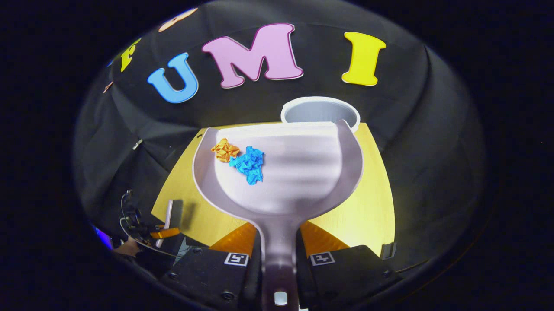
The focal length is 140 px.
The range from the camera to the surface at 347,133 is 162 millimeters.
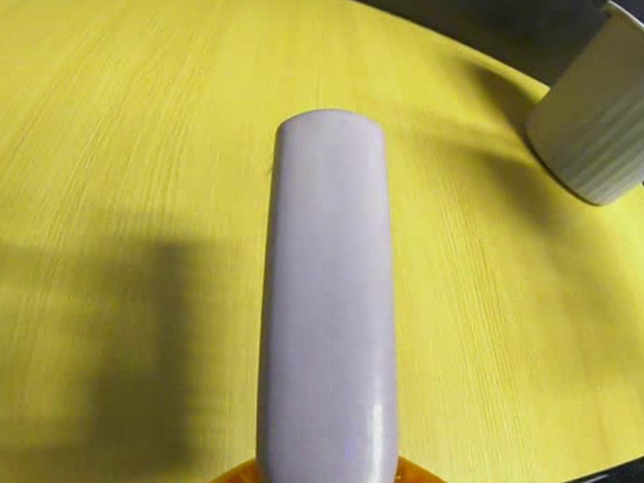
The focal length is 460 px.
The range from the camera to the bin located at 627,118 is 468 millimeters.
